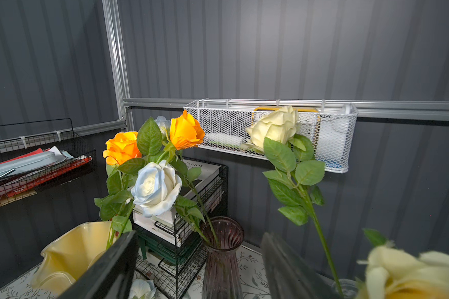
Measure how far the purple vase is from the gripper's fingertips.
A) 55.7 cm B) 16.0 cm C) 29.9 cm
C
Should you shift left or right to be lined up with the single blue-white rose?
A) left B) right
A
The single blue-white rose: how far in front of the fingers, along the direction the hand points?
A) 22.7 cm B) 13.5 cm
B
